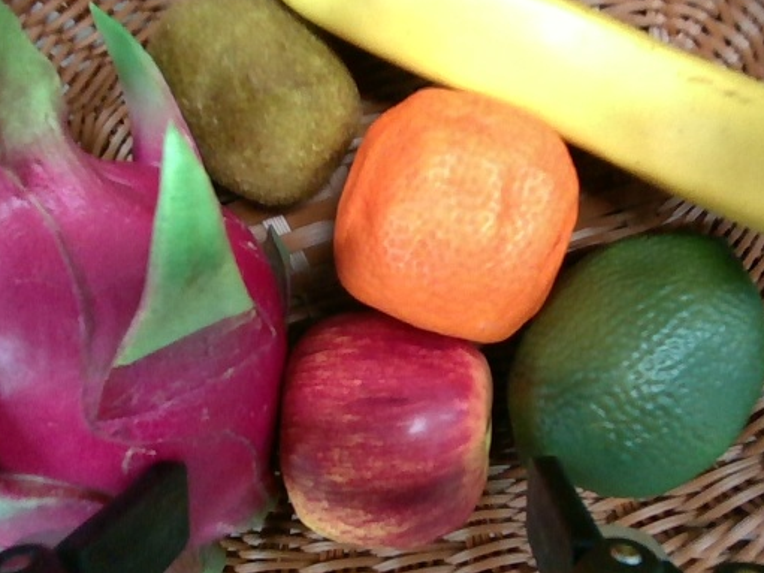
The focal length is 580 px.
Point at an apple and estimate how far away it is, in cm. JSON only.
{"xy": [387, 398], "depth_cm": 15.8}
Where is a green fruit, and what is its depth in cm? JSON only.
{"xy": [268, 99], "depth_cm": 16.7}
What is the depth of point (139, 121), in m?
0.156
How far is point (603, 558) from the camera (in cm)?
10.4
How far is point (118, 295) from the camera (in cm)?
13.0
